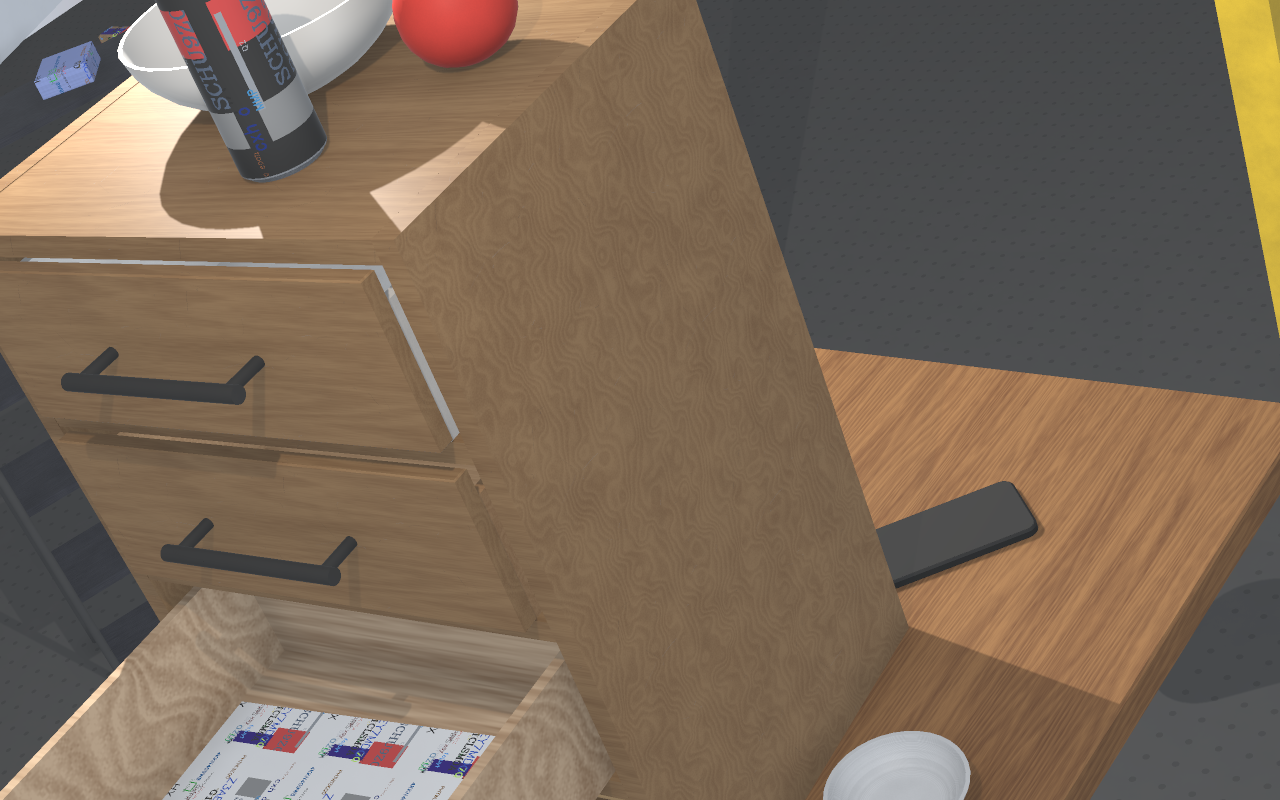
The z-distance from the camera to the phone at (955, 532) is 1.56 m.
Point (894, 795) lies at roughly 1.37 m from the camera.
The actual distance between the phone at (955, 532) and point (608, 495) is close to 0.45 m.
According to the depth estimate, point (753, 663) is 1.33 m from the camera.
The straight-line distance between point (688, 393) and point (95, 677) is 2.22 m.
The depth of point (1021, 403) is 1.68 m.
